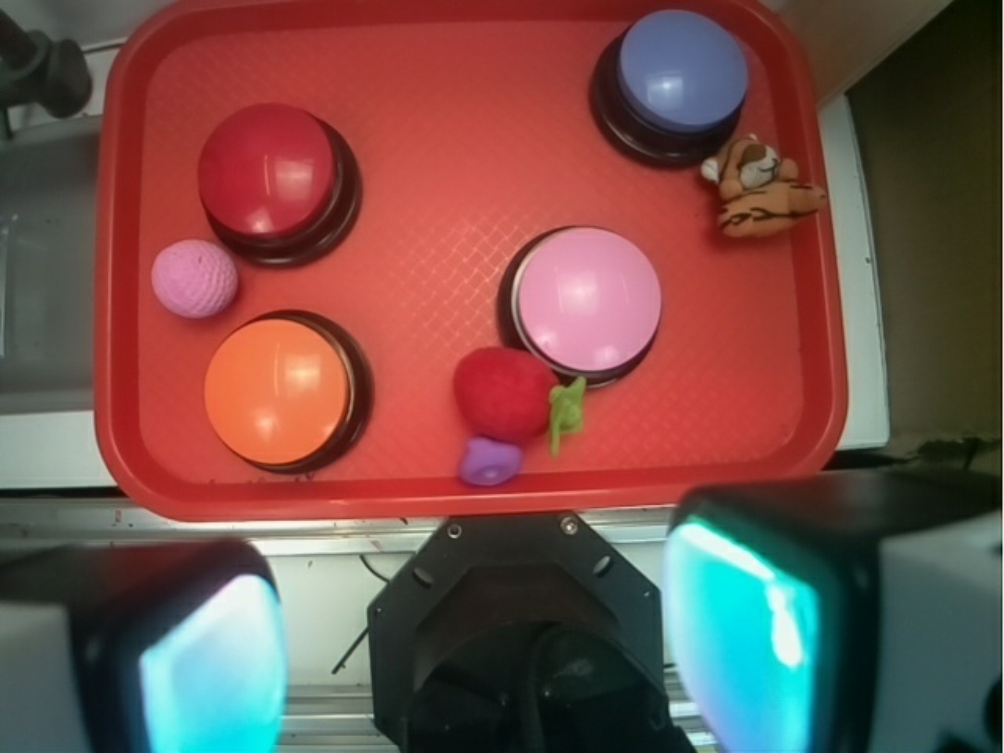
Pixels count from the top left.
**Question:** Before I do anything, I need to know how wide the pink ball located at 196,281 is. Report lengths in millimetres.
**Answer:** The real-world width of the pink ball located at 196,281 is close to 41mm.

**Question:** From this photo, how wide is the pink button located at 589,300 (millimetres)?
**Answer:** The physical width of the pink button located at 589,300 comes out to 76mm.

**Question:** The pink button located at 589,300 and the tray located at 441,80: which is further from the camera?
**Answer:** Seen from the camera, of the pink button located at 589,300 and the tray located at 441,80 the further one is the tray.

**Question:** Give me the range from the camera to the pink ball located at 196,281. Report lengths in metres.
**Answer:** The distance between the lens and the pink ball located at 196,281 is 0.247m.

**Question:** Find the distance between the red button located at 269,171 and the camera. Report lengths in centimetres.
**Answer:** The red button located at 269,171 sits 24.7cm from the camera.

